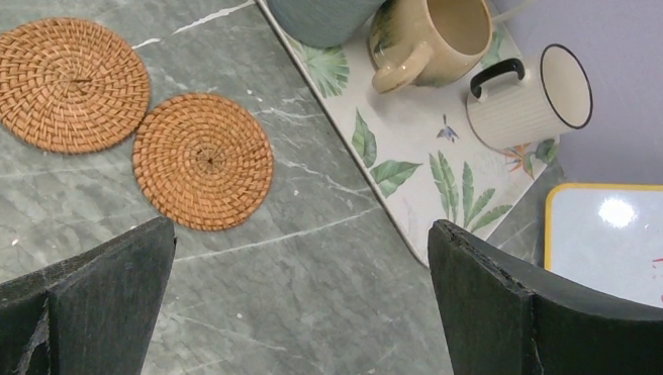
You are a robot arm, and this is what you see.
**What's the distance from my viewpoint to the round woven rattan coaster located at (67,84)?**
28.7 cm

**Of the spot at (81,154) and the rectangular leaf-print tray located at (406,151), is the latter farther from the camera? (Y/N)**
Y

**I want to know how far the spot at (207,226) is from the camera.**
32.1 cm

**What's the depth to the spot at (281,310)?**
34.4 cm

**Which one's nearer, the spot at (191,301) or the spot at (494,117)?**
The spot at (191,301)

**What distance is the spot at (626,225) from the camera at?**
47.9 cm

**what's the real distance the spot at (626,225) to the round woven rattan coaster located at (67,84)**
54.3 cm

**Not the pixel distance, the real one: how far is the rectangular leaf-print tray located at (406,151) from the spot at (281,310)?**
19.8 cm

